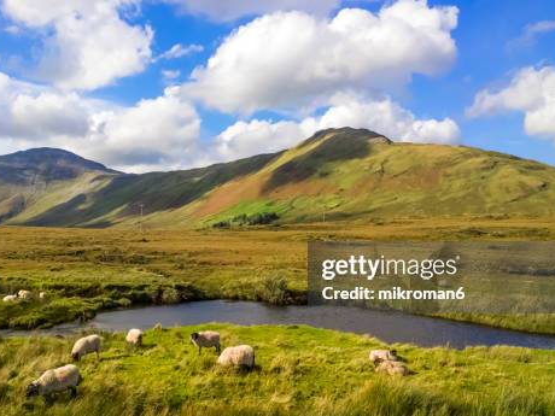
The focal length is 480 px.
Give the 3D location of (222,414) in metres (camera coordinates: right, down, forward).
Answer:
(-0.77, 2.89, 6.71)

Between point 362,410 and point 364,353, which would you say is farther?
point 364,353

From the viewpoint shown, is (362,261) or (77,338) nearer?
(77,338)

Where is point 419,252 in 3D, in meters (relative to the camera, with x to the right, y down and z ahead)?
(16.13, 5.14, 56.54)

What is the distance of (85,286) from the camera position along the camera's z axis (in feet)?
152

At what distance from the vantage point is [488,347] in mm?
28548

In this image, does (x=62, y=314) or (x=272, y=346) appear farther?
(x=62, y=314)

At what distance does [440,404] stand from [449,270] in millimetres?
37256

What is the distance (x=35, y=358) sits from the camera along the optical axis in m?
16.5

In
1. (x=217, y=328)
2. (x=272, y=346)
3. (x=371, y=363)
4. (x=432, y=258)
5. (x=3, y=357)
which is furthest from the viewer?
(x=432, y=258)

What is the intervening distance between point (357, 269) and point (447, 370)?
1293 inches

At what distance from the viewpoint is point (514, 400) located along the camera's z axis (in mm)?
8522

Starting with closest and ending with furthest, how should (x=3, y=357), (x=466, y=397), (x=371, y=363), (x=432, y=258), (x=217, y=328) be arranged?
(x=466, y=397) → (x=3, y=357) → (x=371, y=363) → (x=217, y=328) → (x=432, y=258)

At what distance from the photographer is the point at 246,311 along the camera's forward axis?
4288cm

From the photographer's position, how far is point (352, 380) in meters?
17.5

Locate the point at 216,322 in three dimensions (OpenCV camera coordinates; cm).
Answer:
(-452, 849, 3538)

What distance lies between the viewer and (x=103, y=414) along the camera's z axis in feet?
21.9

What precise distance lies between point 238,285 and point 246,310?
8437mm

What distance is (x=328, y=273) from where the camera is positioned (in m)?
52.3

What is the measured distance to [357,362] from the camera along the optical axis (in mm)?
20290

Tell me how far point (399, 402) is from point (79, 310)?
35.3m

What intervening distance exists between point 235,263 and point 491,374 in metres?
52.6

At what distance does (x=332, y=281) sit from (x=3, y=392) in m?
45.0
